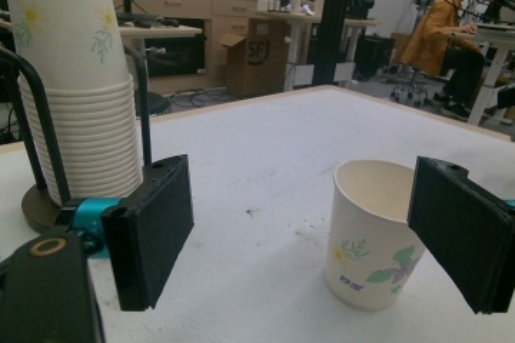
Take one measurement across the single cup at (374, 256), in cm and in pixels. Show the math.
True size ~ 9.9 cm
Opposite edges: (369, 311), (385, 162)
Size in pixels = sqrt((385 - 369)**2 + (311 - 162)**2) = 150 px
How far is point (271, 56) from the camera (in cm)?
271.6
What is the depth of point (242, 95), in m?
2.724
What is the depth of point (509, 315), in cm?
21.4
